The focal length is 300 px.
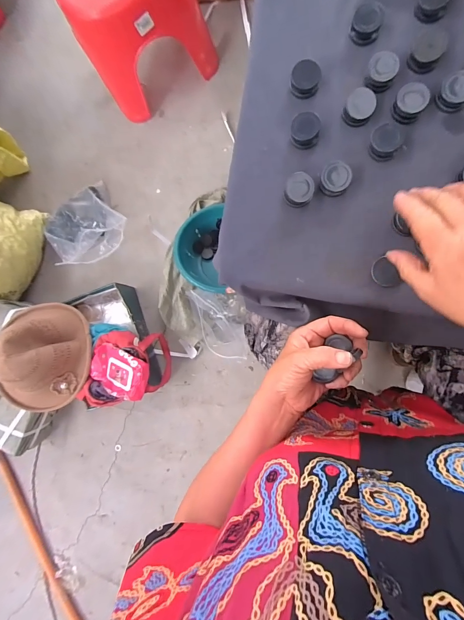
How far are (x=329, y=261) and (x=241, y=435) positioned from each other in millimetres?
228

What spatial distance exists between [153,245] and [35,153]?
1.904ft

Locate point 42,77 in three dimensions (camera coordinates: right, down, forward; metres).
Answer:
(-0.675, -0.828, 1.106)

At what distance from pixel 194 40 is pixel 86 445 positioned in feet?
3.919

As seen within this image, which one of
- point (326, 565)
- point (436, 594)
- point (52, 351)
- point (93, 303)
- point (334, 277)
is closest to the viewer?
point (436, 594)

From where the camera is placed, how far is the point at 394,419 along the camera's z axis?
1.109 ft

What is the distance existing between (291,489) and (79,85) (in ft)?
4.792

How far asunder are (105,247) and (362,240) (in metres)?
0.767

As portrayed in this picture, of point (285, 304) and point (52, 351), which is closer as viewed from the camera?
point (285, 304)

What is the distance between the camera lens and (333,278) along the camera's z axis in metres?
0.342

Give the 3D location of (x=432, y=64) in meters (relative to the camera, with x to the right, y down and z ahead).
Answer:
(0.227, -0.277, 0.339)

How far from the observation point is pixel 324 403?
399mm

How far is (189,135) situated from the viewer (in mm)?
931

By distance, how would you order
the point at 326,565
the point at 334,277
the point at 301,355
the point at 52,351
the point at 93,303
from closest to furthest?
the point at 326,565, the point at 301,355, the point at 334,277, the point at 52,351, the point at 93,303

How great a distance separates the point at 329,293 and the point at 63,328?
692 mm

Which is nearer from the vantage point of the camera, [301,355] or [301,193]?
[301,355]

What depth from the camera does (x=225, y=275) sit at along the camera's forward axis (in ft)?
1.211

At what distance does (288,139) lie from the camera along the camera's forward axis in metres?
0.360

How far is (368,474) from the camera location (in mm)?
246

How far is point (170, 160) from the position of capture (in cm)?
93.6

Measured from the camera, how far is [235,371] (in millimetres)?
849

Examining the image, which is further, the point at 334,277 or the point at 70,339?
the point at 70,339

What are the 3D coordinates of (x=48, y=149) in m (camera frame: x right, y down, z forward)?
(-0.646, -0.564, 1.086)
